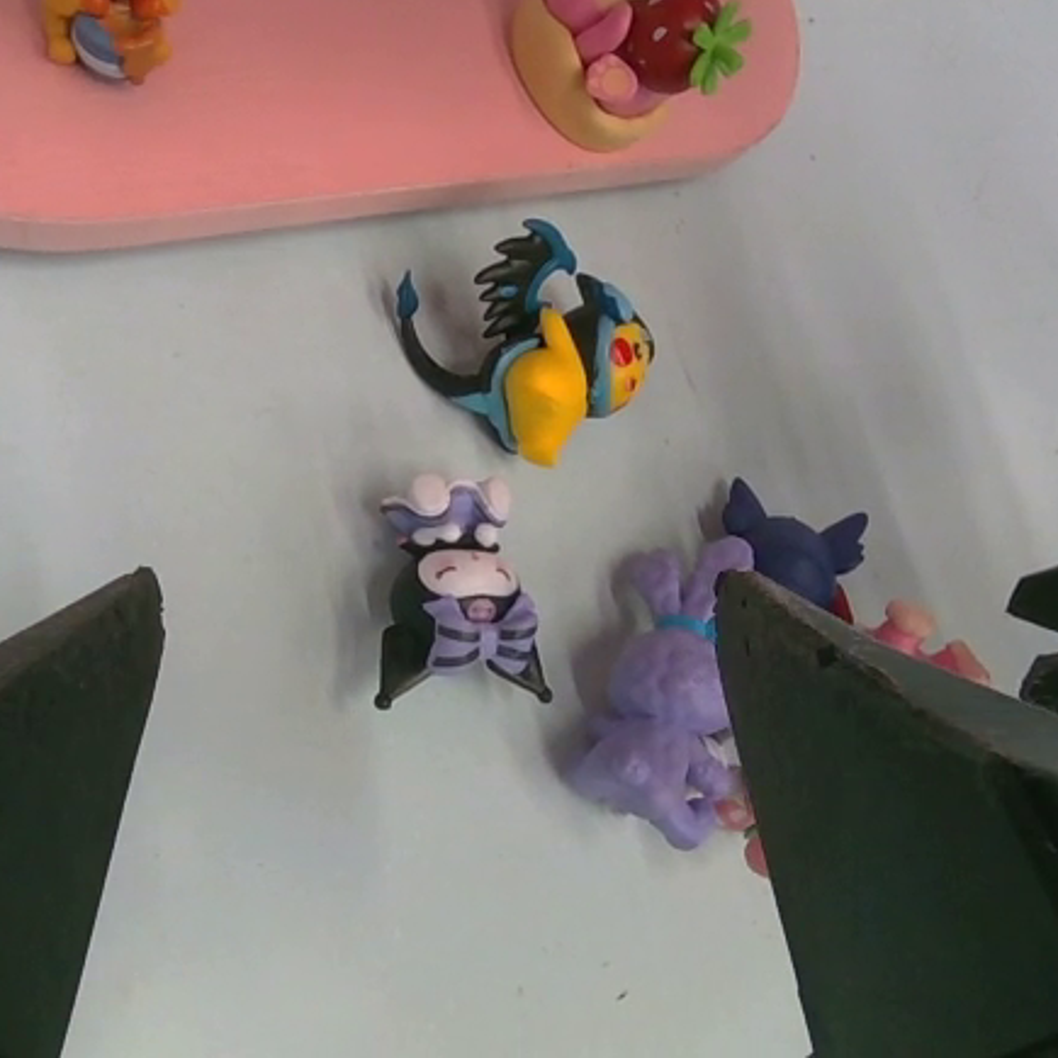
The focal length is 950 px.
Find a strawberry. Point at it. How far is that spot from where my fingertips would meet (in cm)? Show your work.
Where the fingertips would meet: pixel (431, 595), depth: about 14.9 cm
Strawberry: pixel (687, 35), depth: about 27.4 cm
Ahead = object depth - fingertip depth = 27.4 - 14.9 = 12.5 cm
Right of the fingertips: about 7.2 cm
Down from the fingertips: about -14.7 cm
Straight-line distance = sqrt(ahead^2 + right^2 + down^2) = sqrt(12.5^2 + 7.2^2 + (-14.7)^2) = 20.6 cm
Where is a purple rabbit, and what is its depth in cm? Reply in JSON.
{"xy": [648, 755], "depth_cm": 25.7}
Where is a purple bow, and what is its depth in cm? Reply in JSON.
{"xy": [497, 643], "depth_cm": 24.6}
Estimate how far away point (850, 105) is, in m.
0.448
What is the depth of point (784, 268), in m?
0.392
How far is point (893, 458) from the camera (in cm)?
39.5
